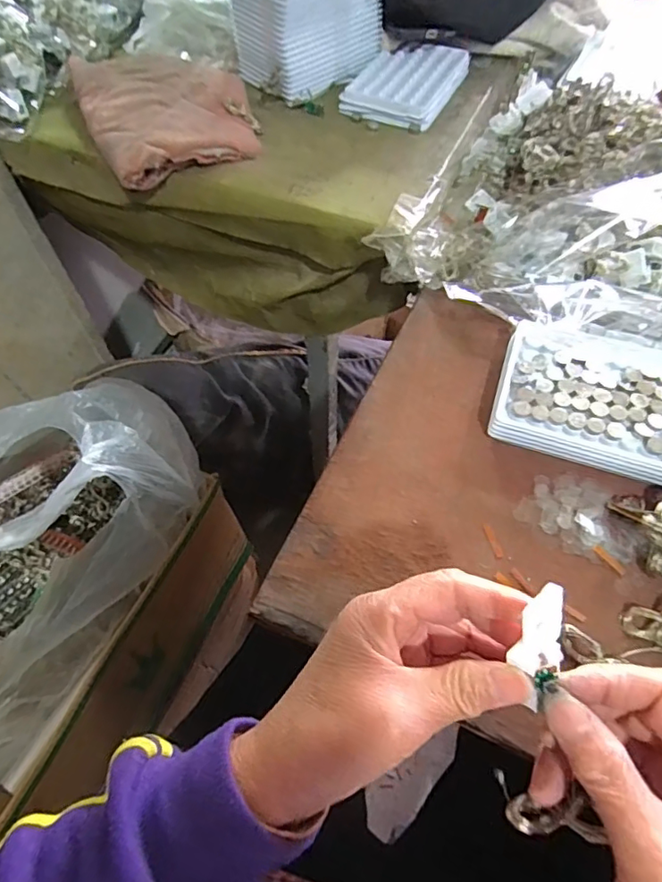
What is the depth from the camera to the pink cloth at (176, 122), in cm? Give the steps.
Opposite edges: (84, 122), (258, 122)
Actual span across the view ≈ 17.0 cm
Span in the image = 258 - 84 = 174 px
Focal length ≈ 530 px
Distance = focal length × actual span / span in the image = 530 × 17.0 / 174 = 51.8 cm
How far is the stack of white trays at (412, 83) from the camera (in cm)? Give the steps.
Opposite edges: (344, 87), (459, 87)
Actual span across the view ≈ 11.5 cm
Span in the image = 459 - 344 = 115 px
Distance = focal length × actual span / span in the image = 530 × 11.5 / 115 = 53.0 cm
